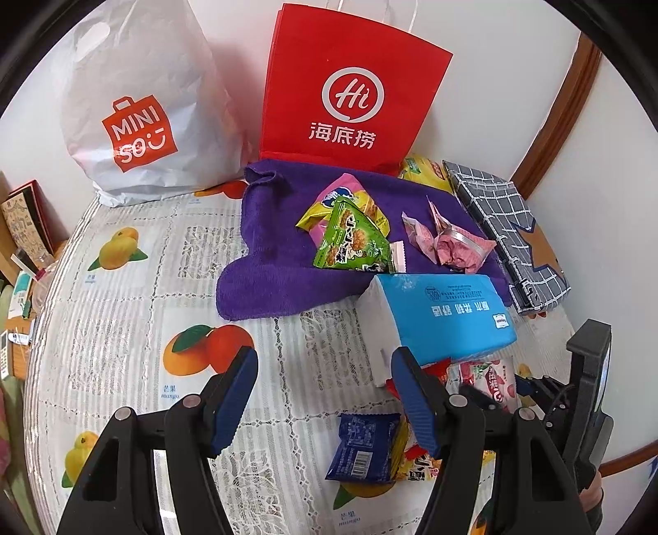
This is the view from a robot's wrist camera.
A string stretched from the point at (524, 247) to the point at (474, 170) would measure 0.200 m.
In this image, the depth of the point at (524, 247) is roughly 0.399 m.
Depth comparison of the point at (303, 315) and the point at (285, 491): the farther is the point at (303, 315).
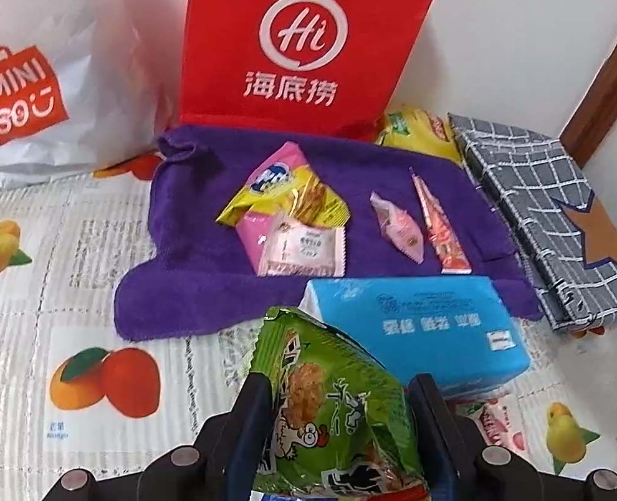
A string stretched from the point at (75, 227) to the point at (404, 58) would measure 0.360 m.
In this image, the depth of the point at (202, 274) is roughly 0.255 m.
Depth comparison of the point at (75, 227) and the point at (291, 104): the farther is the point at (291, 104).
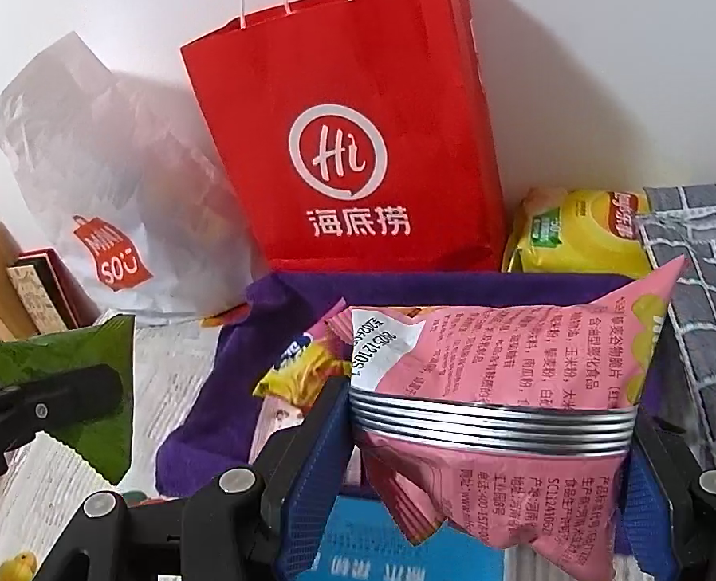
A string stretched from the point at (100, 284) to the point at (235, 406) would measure 0.249 m.
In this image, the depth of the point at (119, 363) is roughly 0.196 m.
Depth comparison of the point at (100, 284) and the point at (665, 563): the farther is the point at (100, 284).
